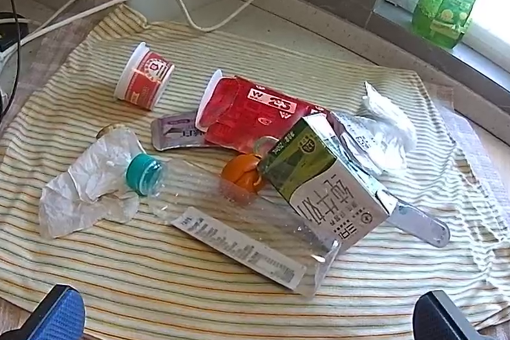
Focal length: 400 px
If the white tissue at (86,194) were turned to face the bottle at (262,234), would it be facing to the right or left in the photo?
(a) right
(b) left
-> a
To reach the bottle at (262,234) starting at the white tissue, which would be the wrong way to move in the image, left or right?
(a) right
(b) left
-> b
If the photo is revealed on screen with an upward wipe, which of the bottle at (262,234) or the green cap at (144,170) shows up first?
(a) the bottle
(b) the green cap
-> a
